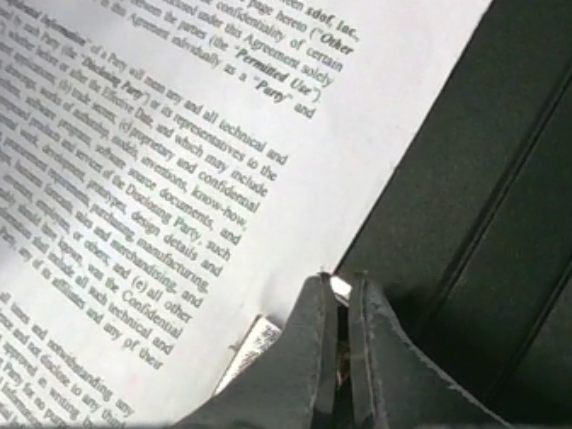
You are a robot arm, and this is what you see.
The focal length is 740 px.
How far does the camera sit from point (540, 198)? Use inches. around 5.9 inches
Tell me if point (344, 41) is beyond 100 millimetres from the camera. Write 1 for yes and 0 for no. 1
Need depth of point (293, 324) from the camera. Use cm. around 11.5 centimetres
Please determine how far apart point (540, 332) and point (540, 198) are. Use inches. around 1.1 inches
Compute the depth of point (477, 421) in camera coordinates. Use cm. around 7.8 centimetres
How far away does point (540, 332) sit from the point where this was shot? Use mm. around 145 millimetres
